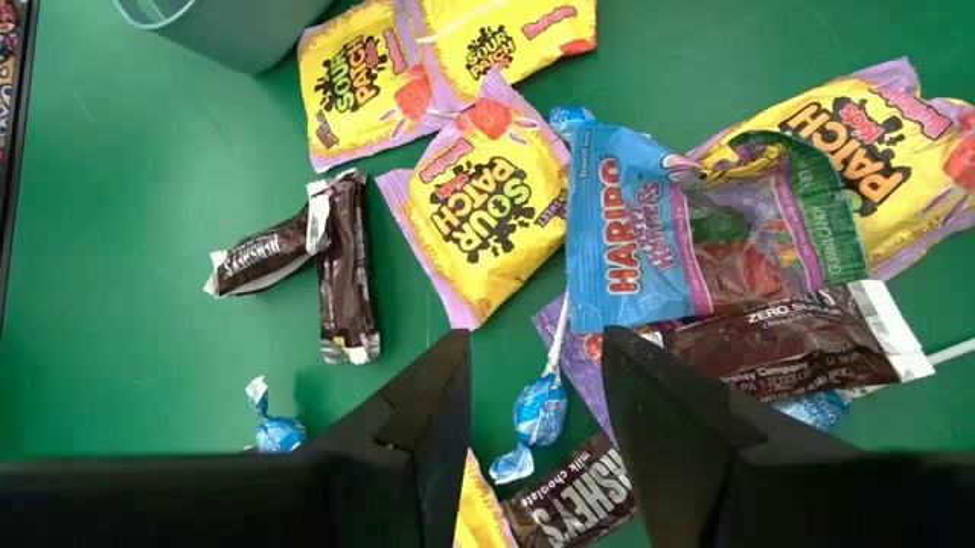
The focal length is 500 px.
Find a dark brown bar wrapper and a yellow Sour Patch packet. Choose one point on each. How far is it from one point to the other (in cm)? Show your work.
Dark brown bar wrapper: pixel (351, 332), depth ≈ 21.2 cm
Yellow Sour Patch packet: pixel (479, 200), depth ≈ 19.4 cm
Gap across the image ≈ 7.7 cm
Depth gap = 21.2 − 19.4 = 1.8 cm
Distance = √(gap across the image² + depth gap²) = √(7.7² + 1.8²) = 7.9 cm
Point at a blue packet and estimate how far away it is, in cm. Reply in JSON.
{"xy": [279, 436], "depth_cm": 21.2}
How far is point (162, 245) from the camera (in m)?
0.279
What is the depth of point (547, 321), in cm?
19.7
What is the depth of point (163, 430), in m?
0.257
